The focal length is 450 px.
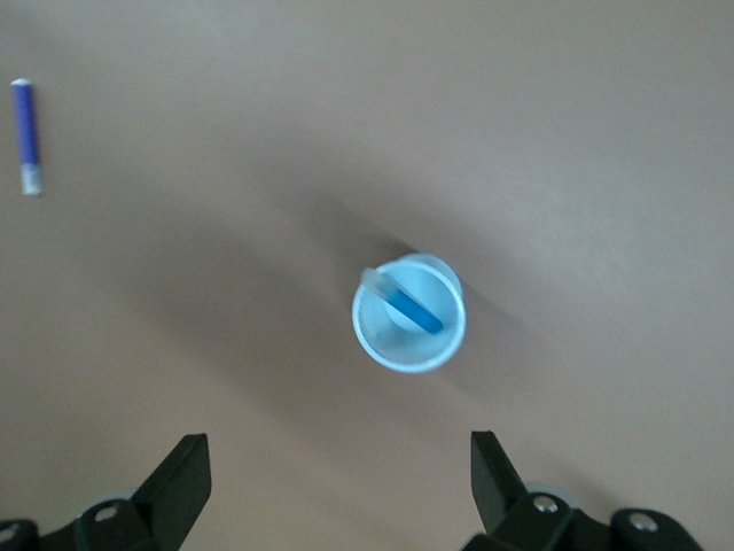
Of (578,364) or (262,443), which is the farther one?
(262,443)

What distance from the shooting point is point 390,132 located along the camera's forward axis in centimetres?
43.3

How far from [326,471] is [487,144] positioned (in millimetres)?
386

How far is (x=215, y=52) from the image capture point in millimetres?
467

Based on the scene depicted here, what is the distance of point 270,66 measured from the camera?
0.454 meters

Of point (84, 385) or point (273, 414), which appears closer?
point (273, 414)

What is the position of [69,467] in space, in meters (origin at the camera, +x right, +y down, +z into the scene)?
(-0.406, 0.258, 0.594)

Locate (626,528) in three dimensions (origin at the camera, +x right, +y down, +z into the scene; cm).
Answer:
(5.4, 5.3, 9.3)

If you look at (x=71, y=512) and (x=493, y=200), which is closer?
(x=493, y=200)

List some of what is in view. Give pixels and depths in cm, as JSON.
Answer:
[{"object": "cup", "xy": [379, 344], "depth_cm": 37.1}, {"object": "blue marker", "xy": [411, 309], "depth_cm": 37.5}]

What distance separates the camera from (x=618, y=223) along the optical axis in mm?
393

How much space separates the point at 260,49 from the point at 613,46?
13.08 inches

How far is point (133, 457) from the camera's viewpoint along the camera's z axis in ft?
1.850

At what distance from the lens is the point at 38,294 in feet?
1.868

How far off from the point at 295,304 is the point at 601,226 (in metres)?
0.310

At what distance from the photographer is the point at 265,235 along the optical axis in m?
0.479

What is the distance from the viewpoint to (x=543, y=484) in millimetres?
438
